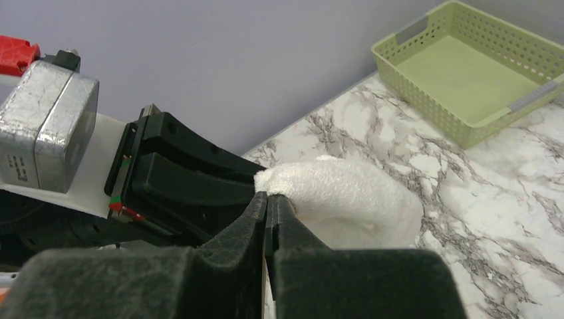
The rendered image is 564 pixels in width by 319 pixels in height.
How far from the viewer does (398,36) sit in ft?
2.047

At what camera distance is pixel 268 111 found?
69.9cm

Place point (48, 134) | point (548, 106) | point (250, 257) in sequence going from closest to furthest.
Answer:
point (250, 257) → point (48, 134) → point (548, 106)

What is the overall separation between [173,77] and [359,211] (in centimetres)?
50.3

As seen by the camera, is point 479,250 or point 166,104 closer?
point 479,250

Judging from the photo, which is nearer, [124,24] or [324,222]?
[324,222]

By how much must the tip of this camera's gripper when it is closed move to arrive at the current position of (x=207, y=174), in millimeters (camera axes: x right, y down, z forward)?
(-41, -10, 32)

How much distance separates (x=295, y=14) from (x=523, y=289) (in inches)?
22.87

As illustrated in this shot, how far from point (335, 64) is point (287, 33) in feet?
0.516

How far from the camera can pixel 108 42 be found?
468 millimetres

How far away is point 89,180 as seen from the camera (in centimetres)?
14.9

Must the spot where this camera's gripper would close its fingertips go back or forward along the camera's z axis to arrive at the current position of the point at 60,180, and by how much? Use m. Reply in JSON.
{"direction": "back", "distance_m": 0.024}

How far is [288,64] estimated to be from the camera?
0.636m

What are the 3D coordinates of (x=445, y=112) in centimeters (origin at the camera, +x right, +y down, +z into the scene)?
(27.8, -8.4, 49.5)

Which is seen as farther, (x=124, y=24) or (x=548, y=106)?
(x=548, y=106)

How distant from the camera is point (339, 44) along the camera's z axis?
65.4 centimetres

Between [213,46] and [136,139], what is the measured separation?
0.431m

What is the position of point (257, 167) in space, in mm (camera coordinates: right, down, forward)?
(-19, 4, 200)

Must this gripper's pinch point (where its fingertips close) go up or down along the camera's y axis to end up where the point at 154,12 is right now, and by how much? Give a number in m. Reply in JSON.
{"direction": "up", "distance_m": 0.262}

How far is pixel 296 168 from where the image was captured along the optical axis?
0.528 ft

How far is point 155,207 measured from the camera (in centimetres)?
15.7

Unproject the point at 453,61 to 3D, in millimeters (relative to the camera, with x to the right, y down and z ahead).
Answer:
(370, -218, 623)

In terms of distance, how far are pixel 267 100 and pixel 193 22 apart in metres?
0.235

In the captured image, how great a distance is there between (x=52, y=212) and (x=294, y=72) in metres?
0.552

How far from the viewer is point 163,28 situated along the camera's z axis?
1.598 ft

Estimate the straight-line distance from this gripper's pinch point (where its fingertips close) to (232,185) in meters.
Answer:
0.044

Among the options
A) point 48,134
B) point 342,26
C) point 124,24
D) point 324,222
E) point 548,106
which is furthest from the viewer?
point 342,26
